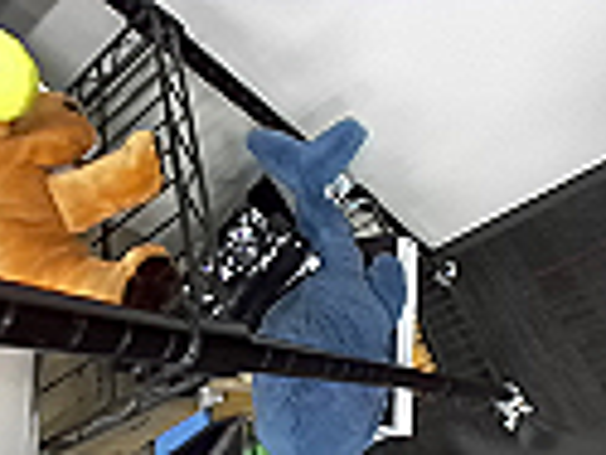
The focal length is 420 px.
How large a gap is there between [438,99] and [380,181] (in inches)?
9.14

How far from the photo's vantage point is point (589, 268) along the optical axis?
3.233ft

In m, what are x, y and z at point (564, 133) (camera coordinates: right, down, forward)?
(0.628, -0.227, 0.990)

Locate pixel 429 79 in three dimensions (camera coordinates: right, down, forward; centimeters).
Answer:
(26.3, -30.8, 87.3)

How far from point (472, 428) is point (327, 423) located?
29.63 inches

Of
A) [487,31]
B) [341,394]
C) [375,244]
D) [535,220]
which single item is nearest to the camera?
[341,394]

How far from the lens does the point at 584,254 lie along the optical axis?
100.1 cm

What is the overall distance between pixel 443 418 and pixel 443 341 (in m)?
0.194

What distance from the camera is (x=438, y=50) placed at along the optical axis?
836 millimetres

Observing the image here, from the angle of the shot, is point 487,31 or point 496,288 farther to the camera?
point 496,288

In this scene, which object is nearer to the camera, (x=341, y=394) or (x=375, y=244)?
(x=341, y=394)

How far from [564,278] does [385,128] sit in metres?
0.577

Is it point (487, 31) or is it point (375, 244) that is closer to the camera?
point (375, 244)

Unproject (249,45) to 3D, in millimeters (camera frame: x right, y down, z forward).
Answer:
(-93, -321, 752)

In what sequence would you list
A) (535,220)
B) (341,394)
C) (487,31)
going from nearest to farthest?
(341,394) → (487,31) → (535,220)

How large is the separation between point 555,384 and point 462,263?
1.198 feet

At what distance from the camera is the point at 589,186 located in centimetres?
104.6

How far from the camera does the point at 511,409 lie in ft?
3.024

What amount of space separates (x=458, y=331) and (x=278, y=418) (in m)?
0.780

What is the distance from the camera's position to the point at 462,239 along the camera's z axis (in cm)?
115.4

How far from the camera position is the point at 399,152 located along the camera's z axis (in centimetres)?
98.4

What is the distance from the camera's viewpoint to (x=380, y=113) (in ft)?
2.996

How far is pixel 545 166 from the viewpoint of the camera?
41.25 inches
